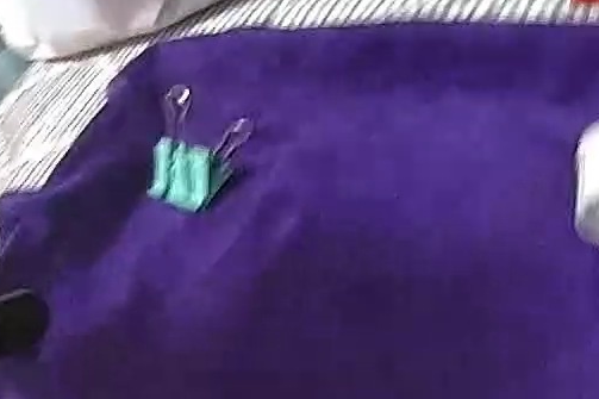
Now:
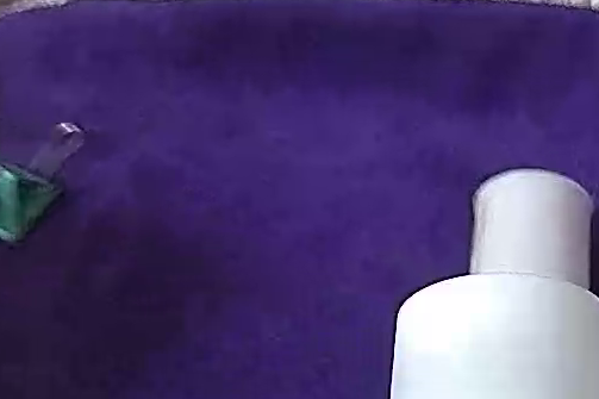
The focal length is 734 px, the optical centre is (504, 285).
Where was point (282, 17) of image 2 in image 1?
[412, 40]
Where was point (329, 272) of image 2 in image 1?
[466, 213]
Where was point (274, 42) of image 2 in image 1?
[413, 57]
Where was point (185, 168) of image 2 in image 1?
[344, 151]
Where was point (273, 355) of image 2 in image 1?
[427, 268]
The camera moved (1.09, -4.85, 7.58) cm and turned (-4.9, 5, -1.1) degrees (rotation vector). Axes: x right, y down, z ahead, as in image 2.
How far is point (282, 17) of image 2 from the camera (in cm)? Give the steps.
In image 1: (412, 40)
Lens distortion: too large to triangulate
Estimated depth ~ 21.9 cm
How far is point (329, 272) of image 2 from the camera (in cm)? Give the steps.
In image 1: (466, 213)
Lens distortion: small
Corrected for the turn = (466, 213) rotated by (4.9, -5, 1.1) degrees = (402, 147)
Disparity in y = 147 - 272 = -125 px
Pixels from centre = 147 - 285 = -138 px
Depth = (focal length * move down - pixels from centre * move ahead) / disparity = (734 * (-4.85) - (-138) * 7.58) / (-125) = (-3559.9 - (-1046.04)) / (-125) = -2513.86 / (-125) = 20.1 cm
